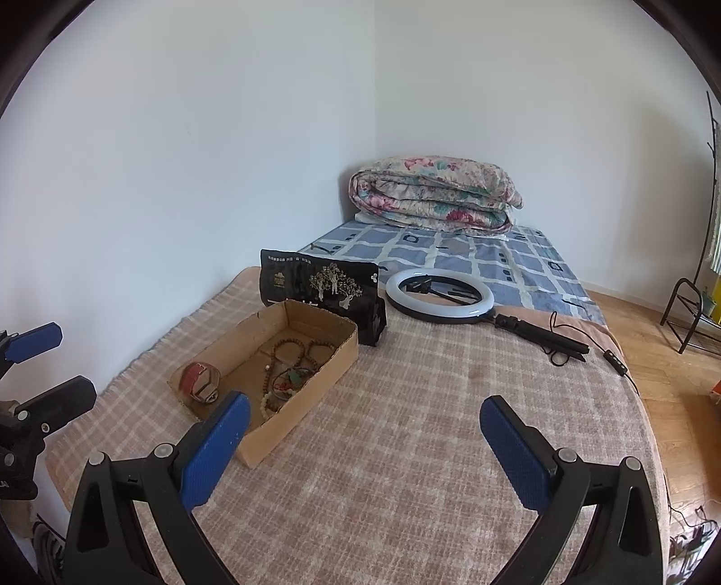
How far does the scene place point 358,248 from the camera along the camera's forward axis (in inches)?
37.40

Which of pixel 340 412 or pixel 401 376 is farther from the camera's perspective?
pixel 401 376

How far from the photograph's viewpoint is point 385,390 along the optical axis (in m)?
0.394

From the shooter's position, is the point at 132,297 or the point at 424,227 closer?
the point at 132,297

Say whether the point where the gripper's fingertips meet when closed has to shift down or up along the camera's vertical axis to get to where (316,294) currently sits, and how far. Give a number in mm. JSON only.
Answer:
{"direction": "up", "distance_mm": 70}

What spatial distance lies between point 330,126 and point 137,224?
87.0 cm

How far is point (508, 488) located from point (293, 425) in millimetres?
281

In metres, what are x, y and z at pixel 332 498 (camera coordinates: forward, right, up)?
(0.256, -0.033, -0.205)

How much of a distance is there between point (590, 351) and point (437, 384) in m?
0.372

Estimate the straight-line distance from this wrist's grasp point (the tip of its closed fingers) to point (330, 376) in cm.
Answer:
25.8

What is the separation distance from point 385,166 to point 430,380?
3.182 feet

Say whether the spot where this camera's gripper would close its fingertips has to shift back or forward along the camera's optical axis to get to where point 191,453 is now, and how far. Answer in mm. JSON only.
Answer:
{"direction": "back", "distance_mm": 63}

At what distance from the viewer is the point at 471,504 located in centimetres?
23.8

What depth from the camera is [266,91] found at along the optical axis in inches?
22.34

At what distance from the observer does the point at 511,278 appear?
0.767 metres

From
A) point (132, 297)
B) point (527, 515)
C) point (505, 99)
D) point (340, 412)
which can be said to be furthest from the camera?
point (505, 99)

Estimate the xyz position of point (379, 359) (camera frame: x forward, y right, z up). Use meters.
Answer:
(0.453, 0.027, -0.077)

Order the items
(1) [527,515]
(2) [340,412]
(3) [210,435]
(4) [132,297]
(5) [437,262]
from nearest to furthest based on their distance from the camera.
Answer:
(3) [210,435]
(1) [527,515]
(2) [340,412]
(4) [132,297]
(5) [437,262]

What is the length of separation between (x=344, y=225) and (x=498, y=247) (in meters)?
0.686

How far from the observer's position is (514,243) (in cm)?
107.5

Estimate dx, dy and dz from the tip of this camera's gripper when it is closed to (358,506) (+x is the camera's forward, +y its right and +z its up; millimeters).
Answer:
(119, -5, -173)

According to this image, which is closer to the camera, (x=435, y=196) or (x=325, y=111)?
(x=325, y=111)

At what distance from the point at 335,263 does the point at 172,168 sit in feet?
1.362

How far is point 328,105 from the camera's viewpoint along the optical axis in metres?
0.881

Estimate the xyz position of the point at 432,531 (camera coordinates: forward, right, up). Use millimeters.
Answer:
(217, 73, -228)

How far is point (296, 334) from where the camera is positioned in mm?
498

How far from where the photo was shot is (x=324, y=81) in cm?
79.2
